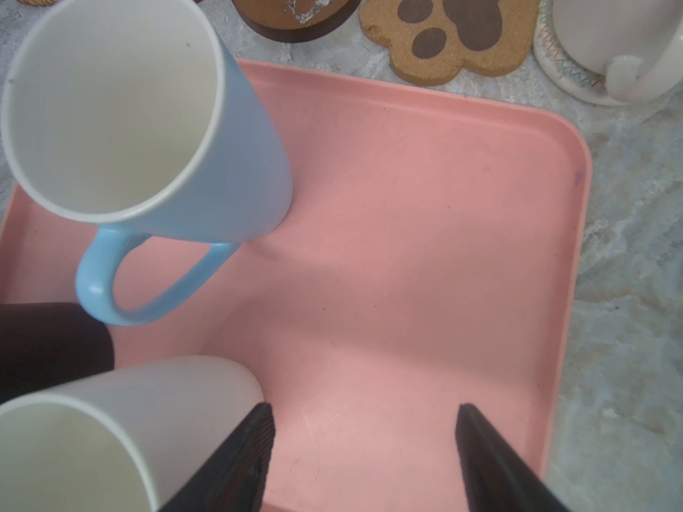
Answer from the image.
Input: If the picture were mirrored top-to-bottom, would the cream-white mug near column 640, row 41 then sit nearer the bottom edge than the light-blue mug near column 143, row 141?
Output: yes
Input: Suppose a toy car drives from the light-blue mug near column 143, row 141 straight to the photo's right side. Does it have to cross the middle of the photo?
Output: yes
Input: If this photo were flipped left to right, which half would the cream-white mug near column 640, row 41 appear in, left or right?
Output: left
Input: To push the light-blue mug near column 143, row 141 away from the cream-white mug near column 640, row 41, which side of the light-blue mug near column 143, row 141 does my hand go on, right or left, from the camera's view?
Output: right
